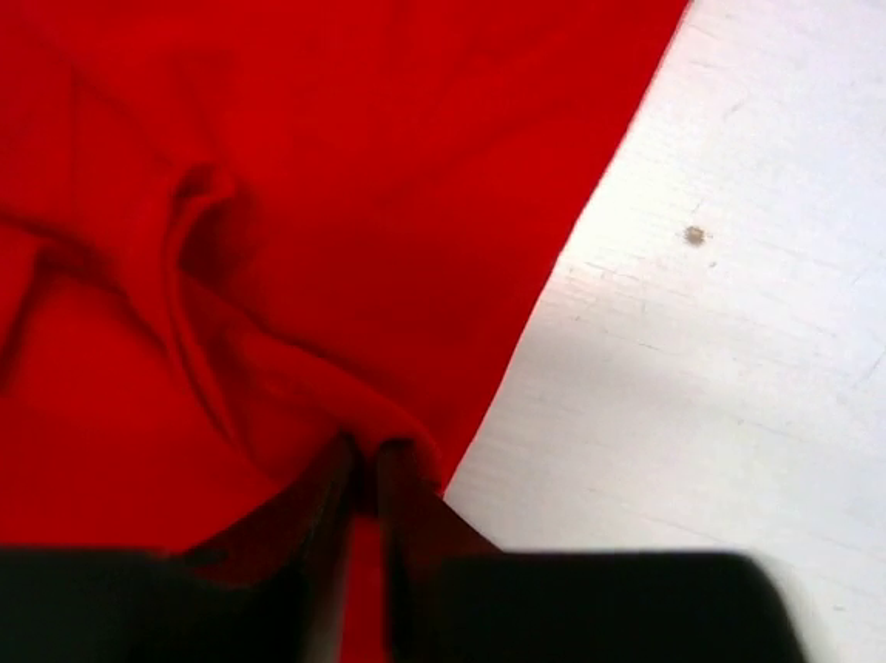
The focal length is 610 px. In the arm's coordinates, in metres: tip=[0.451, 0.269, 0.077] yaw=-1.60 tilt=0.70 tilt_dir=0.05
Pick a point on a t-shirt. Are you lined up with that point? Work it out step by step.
T-shirt: at (284, 154)
Spot straight below the gripper: (383, 401)
Offset right in the image ≈ -0.031 m
Offset up in the image ≈ 0.077 m
Image right, in the arm's axes = (cos(yaw), sin(yaw)) = (cos(-1.60), sin(-1.60)) = (-0.029, -1.000)
Image up, in the arm's axes = (-sin(yaw), cos(yaw)) = (1.000, -0.029)
Move = offset right · image right + offset up · image up = -0.031 · (-0.029, -1.000) + 0.077 · (1.000, -0.029) = (0.078, 0.029) m
Goal = tip + move = (0.451, 0.269) + (0.078, 0.029) = (0.529, 0.298) m
Length of the move = √(0.078² + 0.029²) = 0.083 m
Lined up (within 0.02 m)? 0.083 ≥ 0.02, so no
